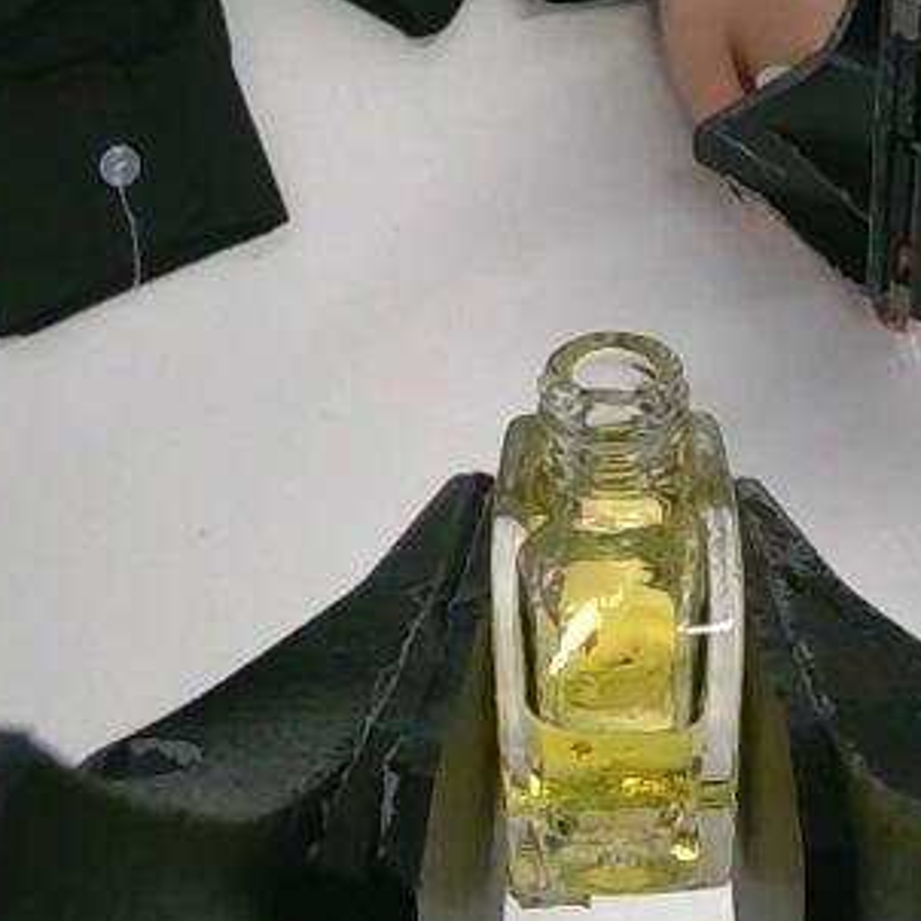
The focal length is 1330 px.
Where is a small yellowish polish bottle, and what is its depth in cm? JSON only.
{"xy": [614, 495], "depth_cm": 11.4}
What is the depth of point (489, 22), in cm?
42.3
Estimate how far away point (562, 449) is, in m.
0.116
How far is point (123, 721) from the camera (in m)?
0.349
